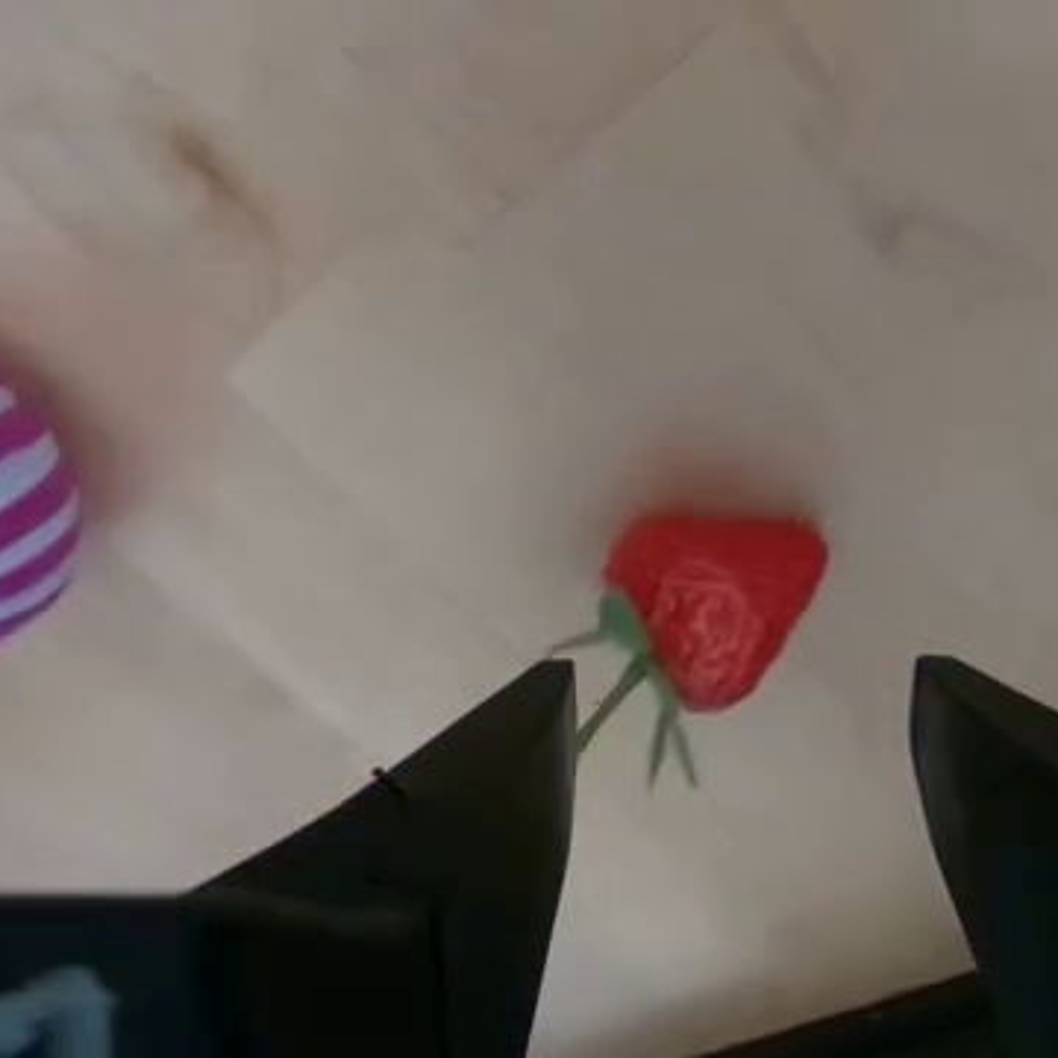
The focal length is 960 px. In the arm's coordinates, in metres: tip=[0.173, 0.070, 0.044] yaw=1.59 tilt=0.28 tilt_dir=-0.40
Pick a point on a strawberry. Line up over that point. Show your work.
Strawberry: pixel (715, 609)
Where the gripper would land: (755, 456)
Gap right in the picture ≈ -0.004 m
Gap up in the picture ≈ -0.012 m
Picture right, in the arm's axes = (cos(yaw), sin(yaw)) = (cos(1.59), sin(1.59)) = (-0.019, 1.000)
Picture up, in the arm's axes = (-sin(yaw), cos(yaw)) = (-1.000, -0.019)
Move = gap right × picture right + gap up × picture up = -0.004 × (-0.019, 1.000) + (-0.012) × (-1.000, -0.019) = (0.012, -0.004) m
New position = tip + move = (0.173, 0.070) + (0.012, -0.004) = (0.185, 0.066) m
Distance to move = √(0.012² + (-0.004)²) = 0.013 m
Lined up already (within 0.02 m)? 0.013 < 0.02, so yes
